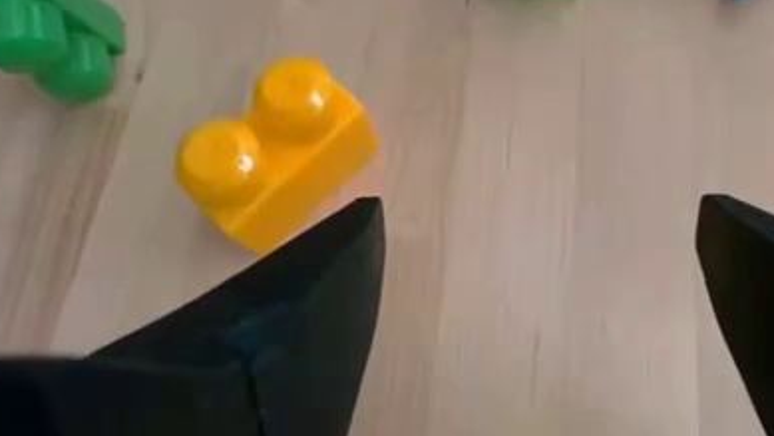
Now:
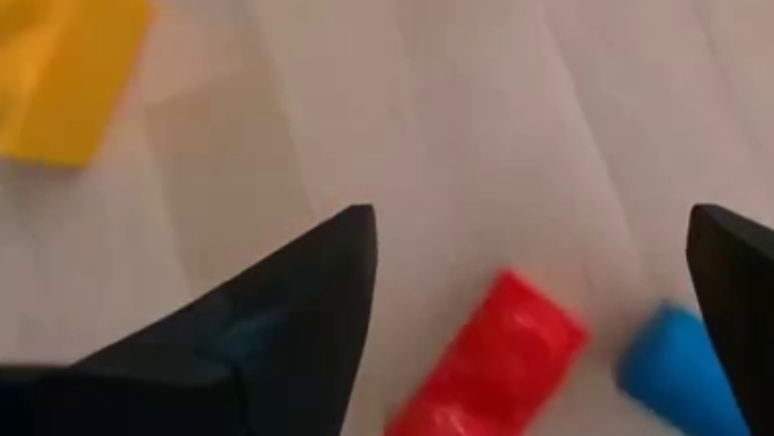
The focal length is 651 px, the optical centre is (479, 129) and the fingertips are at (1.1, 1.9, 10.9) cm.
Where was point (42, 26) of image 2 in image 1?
[308, 147]
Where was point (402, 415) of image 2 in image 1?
out of view
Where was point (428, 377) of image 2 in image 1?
out of view
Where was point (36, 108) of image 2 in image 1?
[266, 205]
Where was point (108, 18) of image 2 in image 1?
[346, 153]
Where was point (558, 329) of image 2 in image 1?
out of view
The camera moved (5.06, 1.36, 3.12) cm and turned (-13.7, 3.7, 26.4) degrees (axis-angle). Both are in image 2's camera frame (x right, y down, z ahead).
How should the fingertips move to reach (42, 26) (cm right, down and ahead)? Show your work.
In image 1: (308, 147)
Lens distortion: small
Without the rotation = (308, 147) rotated by (13.7, -3.7, -26.4) degrees = (253, 81)
Disparity in x = 253 - 42 = 211 px
Pixels from centre = 253 - 479 = -226 px
Depth = (focal length × move right - pixels from centre × move ahead) / disparity = (651 × 5.06 - (-226) × 3.12) / 211 = (3294.06 - (-705.12)) / 211 = 3999.18 / 211 = 19.0 cm
Right of the camera = (x - centre x) × depth / focal length = (42 - 479) × 19.0 / 651 = -12.8 cm
Down from the camera = (y - centre y) × depth / focal length = (26 - 129) × 19.0 / 651 = -3.0 cm
From the fingertips = (right, down, depth) - fingertips = (-12.8, -3.0, 19.0) - (1.1, 1.9, 10.9) = (-13.9, -4.9, 8.1) cm
Between the fingers? no
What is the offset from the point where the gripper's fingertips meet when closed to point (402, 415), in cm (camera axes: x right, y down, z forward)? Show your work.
In image 1: out of view, so can't triangulate
Estimated depth ≈ 18.3 cm
Right of the camera = (x - centre x) × depth / focal length = (402 - 479) × 18.3 / 651 = -2.2 cm
Down from the camera = (y - centre y) × depth / focal length = (415 - 129) × 18.3 / 651 = 8.0 cm
From the fingertips = (right, down, depth) - fingertips = (-2.2, 8.0, 18.3) - (1.1, 1.9, 10.9) = (-3.3, 6.1, 7.4) cm
Between the fingers? no
